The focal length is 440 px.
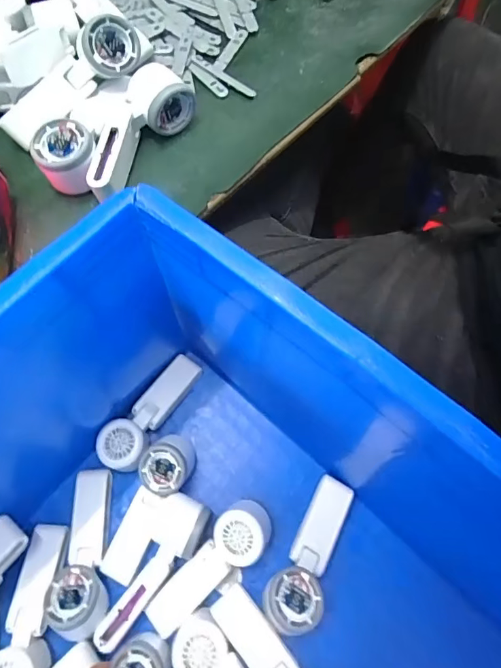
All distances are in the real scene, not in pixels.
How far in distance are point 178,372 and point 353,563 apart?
1.026ft

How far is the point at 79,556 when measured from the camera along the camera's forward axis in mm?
553

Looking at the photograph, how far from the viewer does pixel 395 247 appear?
506mm

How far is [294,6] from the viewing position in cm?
54.9

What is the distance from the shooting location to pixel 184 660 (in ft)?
1.647

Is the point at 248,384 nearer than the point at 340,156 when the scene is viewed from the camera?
Yes

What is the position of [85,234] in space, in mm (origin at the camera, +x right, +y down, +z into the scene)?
(-121, -74, 313)

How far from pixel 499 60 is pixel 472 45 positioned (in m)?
0.046

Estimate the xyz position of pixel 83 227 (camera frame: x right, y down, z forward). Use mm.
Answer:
(-123, -79, 314)

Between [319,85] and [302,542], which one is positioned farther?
[302,542]

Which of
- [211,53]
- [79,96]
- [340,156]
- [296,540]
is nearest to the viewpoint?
[79,96]

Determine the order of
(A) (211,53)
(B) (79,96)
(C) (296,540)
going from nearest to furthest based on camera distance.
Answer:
(B) (79,96) → (A) (211,53) → (C) (296,540)

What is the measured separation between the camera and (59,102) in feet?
1.410

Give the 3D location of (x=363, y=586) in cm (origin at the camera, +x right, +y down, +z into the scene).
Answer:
(12.9, 28.3, 56.0)

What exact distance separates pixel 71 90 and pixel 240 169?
0.196 metres

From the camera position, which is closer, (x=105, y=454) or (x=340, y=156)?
(x=105, y=454)

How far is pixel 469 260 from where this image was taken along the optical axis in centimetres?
46.4

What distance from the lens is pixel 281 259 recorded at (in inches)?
18.82

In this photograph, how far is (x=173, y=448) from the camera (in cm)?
55.8

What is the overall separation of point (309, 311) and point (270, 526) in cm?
37.5

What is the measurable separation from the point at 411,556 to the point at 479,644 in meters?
0.093

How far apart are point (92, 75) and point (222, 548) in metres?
0.539

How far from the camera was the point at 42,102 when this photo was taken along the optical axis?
1.398 feet
